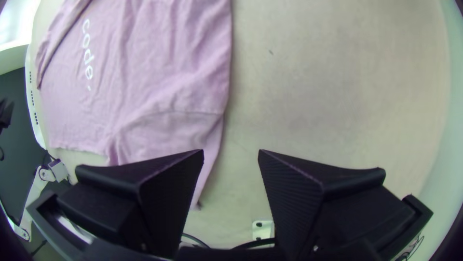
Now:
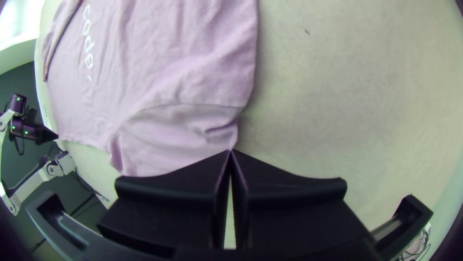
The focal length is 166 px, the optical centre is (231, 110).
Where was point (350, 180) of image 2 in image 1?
hidden
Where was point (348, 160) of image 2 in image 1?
[313, 154]
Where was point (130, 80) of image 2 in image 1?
[130, 91]
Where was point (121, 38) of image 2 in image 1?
[121, 54]
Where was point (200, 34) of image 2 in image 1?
[189, 55]
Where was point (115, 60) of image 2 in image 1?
[116, 73]
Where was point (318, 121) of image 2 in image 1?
[282, 121]
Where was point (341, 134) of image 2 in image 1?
[304, 131]
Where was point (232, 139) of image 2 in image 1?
[216, 139]
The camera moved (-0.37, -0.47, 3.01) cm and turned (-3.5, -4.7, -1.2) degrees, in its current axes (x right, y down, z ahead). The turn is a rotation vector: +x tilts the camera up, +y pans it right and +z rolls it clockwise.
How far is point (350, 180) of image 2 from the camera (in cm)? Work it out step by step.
Same point in image 1: hidden, so can't triangulate
Depth by eye: about 10.1 cm
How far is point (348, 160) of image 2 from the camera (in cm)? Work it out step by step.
Same point in image 1: (313, 154)
Lens distortion: too large to triangulate
Depth by eye: about 9.6 cm
